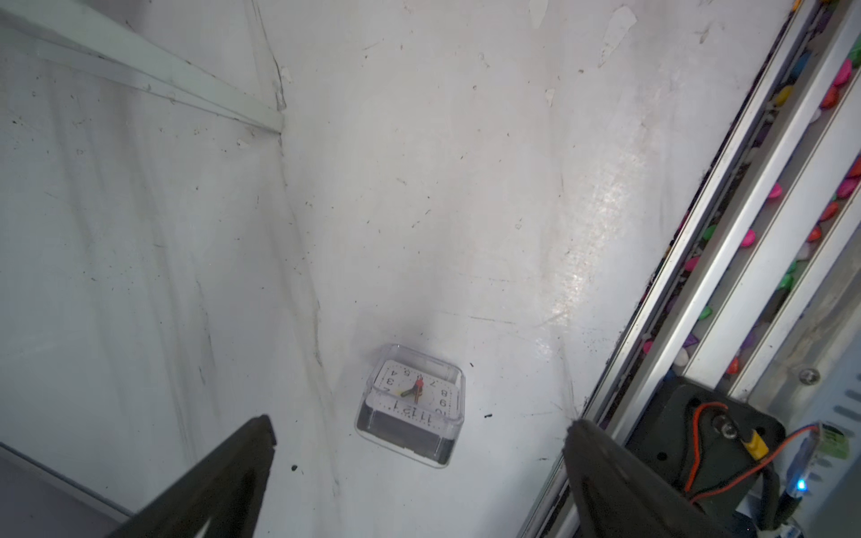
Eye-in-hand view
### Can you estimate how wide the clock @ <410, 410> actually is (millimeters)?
59mm

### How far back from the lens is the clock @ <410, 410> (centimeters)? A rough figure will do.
18cm

